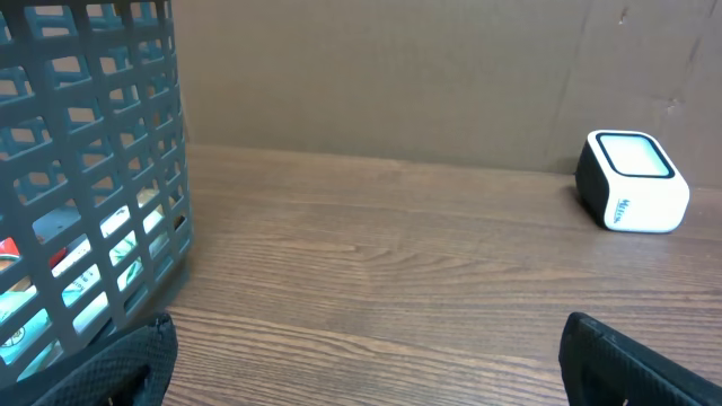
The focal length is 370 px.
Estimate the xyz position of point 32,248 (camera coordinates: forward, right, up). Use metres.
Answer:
(0.174, -0.159, -0.022)

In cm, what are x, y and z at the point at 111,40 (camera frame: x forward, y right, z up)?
(20.8, -14.4, 9.4)

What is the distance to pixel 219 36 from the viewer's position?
1.983ft

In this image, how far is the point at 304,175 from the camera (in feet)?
1.85

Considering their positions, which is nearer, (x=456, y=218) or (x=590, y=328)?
(x=590, y=328)

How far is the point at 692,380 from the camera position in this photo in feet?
0.21

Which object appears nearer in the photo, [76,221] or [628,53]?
[76,221]

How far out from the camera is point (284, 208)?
1.573 feet

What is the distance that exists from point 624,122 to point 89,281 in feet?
2.15

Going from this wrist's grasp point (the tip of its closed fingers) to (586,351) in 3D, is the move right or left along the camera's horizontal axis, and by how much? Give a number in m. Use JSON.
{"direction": "right", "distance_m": 0.050}

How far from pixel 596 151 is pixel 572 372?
461 mm

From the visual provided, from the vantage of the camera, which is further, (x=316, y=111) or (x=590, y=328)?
(x=316, y=111)

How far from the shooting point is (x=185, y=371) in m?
0.27

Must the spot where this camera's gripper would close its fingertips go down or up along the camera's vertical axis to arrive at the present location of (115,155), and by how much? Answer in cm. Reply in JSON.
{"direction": "up", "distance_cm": 6.4}

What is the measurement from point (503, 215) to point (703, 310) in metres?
0.21

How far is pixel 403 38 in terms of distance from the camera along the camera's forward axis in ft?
1.79

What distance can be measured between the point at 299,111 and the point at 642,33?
509 millimetres

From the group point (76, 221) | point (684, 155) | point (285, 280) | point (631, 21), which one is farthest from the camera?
point (684, 155)

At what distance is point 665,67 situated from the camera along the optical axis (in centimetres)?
49.2

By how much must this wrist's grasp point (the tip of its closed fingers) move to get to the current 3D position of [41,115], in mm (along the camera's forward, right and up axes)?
(76, -151, 75)

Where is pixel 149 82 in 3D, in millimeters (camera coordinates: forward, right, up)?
(251, -147, 84)

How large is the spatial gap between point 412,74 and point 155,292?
454mm

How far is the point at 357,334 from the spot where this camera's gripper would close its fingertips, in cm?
22.3

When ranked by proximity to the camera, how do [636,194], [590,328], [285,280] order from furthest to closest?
[636,194] → [285,280] → [590,328]

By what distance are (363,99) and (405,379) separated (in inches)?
17.69

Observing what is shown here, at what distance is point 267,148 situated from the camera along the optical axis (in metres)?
0.69

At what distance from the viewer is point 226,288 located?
35.0 centimetres
